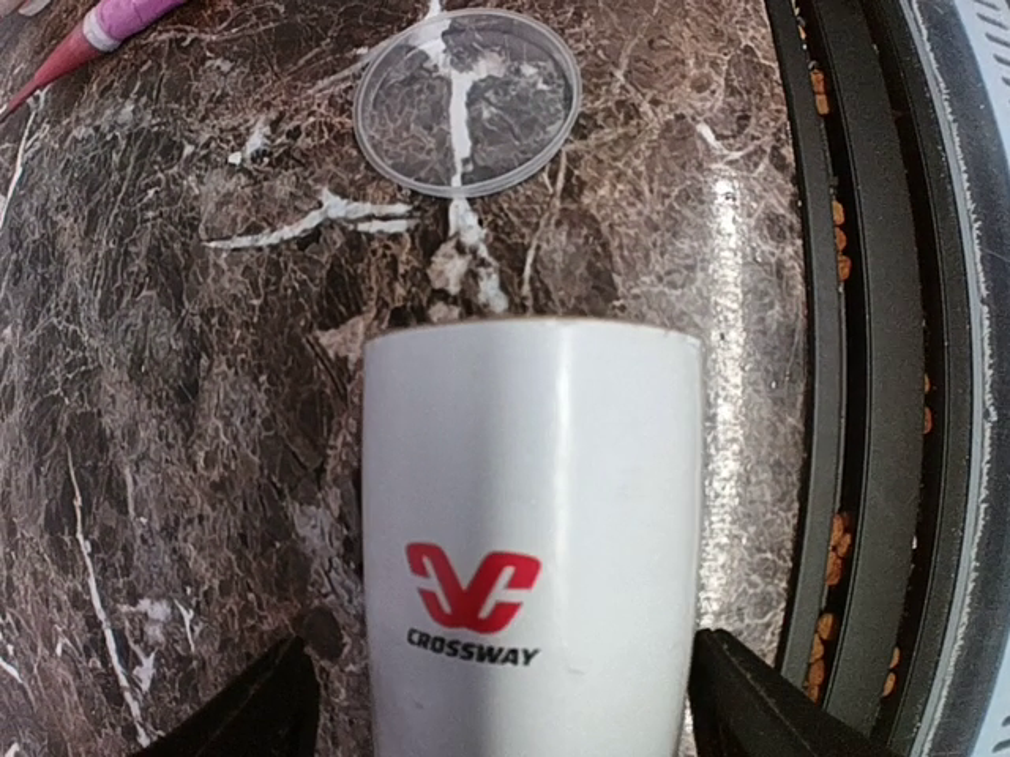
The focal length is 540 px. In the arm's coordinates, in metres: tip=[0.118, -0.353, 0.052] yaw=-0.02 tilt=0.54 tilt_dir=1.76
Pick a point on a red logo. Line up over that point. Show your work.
Red logo: at (467, 600)
Going straight down, the gripper lands at: (504, 667)
Error right in the image ≈ -0.001 m
Error up in the image ≈ 0.021 m
Image right, in the arm's axes = (cos(yaw), sin(yaw)) = (cos(-0.02), sin(-0.02)) = (1.000, -0.020)
Image up, in the arm's axes = (-sin(yaw), cos(yaw)) = (0.020, 1.000)
Move = error right * image right + error up * image up = -0.001 * (1.000, -0.020) + 0.021 * (0.020, 1.000) = (-0.001, 0.021) m
Target = tip + move = (0.118, -0.353) + (-0.001, 0.021) = (0.117, -0.332) m
Length of the move = sqrt((-0.001)^2 + 0.021^2) = 0.021 m
Lined up before the move (within 0.02 m)? 0.021 >= 0.02, so no
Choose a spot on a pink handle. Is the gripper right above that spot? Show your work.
Pink handle: at (120, 19)
Going straight down, the gripper lands at: (504, 667)
Error right in the image ≈ -0.162 m
Error up in the image ≈ 0.219 m
Image right, in the arm's axes = (cos(yaw), sin(yaw)) = (cos(-0.02), sin(-0.02)) = (1.000, -0.020)
Image up, in the arm's axes = (-sin(yaw), cos(yaw)) = (0.020, 1.000)
Move = error right * image right + error up * image up = -0.162 * (1.000, -0.020) + 0.219 * (0.020, 1.000) = (-0.158, 0.222) m
Target = tip + move = (0.118, -0.353) + (-0.158, 0.222) = (-0.040, -0.131) m
Length of the move = sqrt((-0.158)^2 + 0.222^2) = 0.272 m
Lined up (within 0.02 m)? 0.272 >= 0.02, so no
